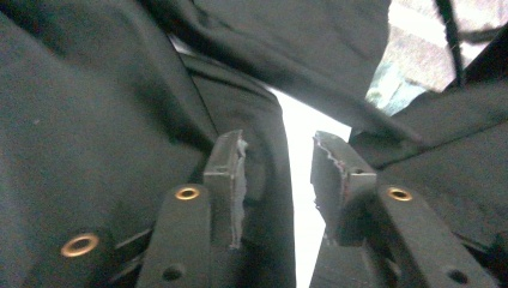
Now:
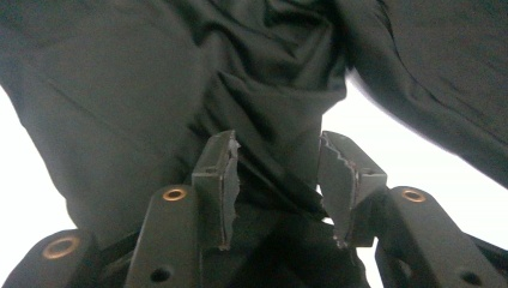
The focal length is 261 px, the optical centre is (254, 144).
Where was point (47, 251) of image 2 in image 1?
on the gripper
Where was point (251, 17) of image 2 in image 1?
out of view
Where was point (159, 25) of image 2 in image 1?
out of view
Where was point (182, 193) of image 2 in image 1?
on the gripper
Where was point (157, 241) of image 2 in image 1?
on the gripper
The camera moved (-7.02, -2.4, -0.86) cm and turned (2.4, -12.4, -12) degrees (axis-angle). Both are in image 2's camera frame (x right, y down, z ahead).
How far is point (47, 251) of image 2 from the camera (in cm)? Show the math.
Match in image 1: it moves with the camera, so can't triangulate
Estimated depth ≈ 5.5 cm
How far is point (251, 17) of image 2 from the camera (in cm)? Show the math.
Match in image 1: out of view, so can't triangulate
Estimated depth ≈ 17.7 cm
